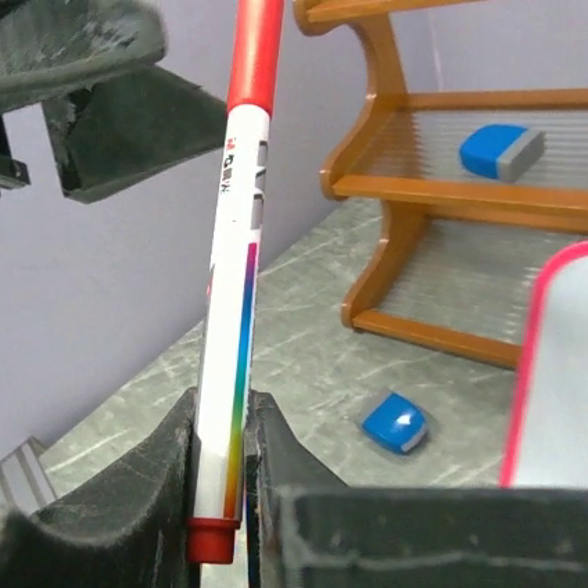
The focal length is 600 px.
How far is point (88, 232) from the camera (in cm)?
63.8
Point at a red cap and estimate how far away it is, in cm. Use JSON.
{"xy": [208, 533], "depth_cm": 10.6}
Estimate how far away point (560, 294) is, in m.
0.255
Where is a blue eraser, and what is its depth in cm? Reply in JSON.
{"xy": [502, 149], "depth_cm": 45.0}
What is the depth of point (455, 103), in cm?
54.7
